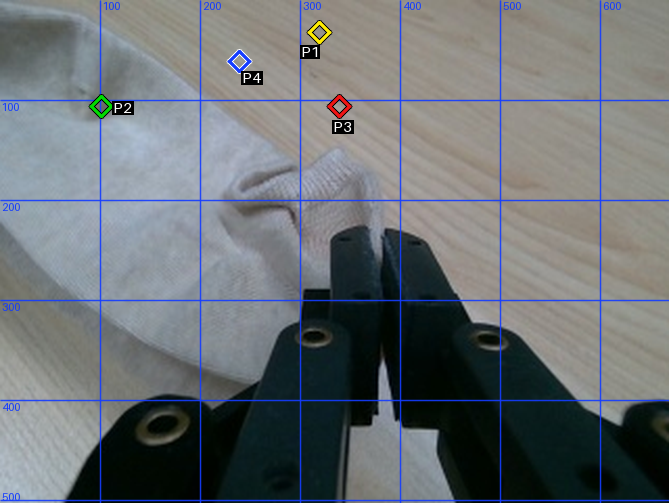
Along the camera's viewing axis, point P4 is 26.1 cm out.
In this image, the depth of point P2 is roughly 15.2 cm.
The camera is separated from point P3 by 24.5 cm.
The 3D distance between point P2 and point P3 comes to 12.7 cm.
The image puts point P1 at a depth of 28.8 cm.
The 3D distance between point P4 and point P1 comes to 6.1 cm.
